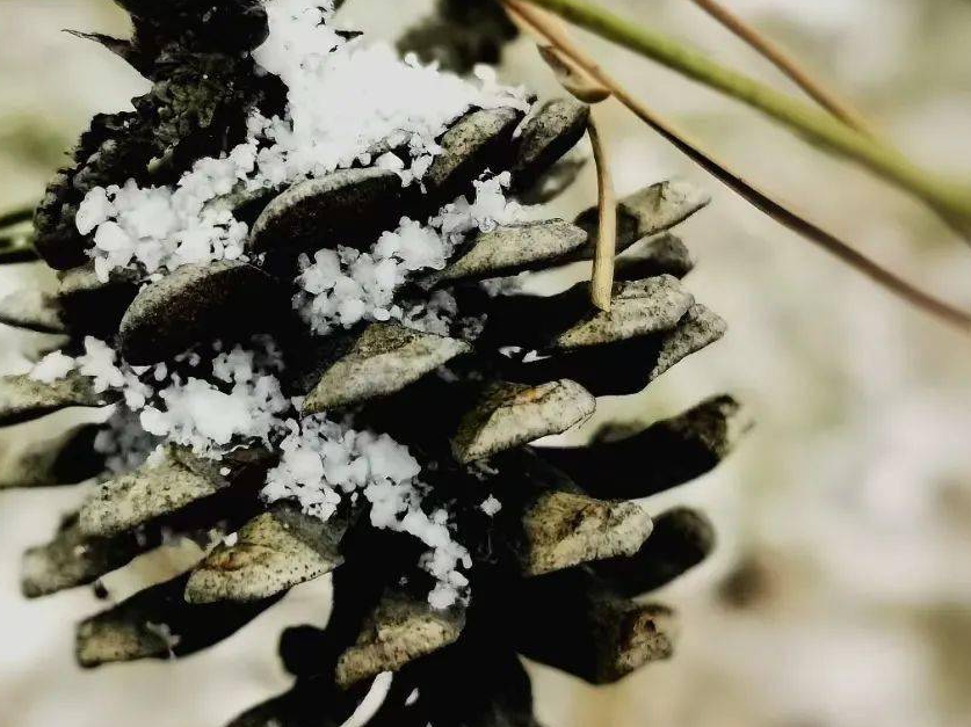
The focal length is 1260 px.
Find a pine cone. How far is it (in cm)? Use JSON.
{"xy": [381, 446], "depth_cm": 8.7}
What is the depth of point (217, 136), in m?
0.085
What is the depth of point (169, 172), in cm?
8.3
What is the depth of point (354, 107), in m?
0.085
